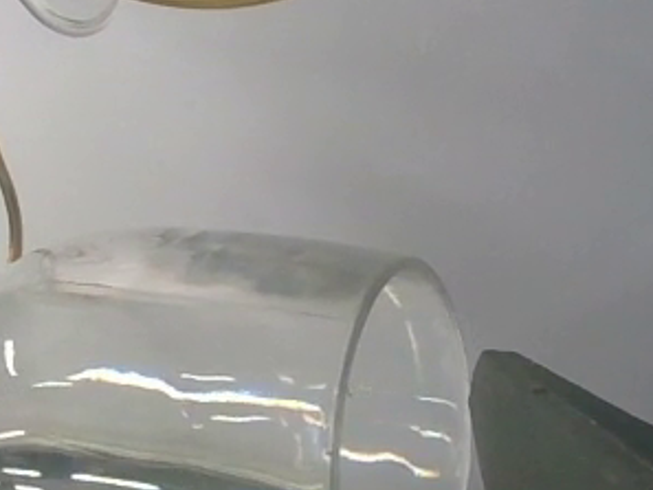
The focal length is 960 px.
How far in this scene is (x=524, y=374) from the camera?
0.13m

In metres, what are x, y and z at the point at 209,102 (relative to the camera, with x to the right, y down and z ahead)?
(-0.069, -0.083, 0.553)

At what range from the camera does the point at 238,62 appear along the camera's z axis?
53.4 centimetres

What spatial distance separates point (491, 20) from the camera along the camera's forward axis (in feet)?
1.58

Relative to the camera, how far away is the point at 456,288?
0.56 metres

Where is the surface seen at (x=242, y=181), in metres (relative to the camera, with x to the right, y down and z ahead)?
(-0.052, -0.038, 0.572)

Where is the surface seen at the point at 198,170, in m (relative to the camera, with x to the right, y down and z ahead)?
(-0.079, -0.046, 0.578)

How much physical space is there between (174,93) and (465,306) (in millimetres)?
210

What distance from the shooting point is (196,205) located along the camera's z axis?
1.941 feet

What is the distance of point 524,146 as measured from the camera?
1.666ft

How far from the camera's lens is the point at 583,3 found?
46.4 centimetres

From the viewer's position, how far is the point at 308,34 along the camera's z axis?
0.51 meters

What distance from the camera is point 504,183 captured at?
0.52 meters

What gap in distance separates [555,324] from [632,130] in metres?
0.12
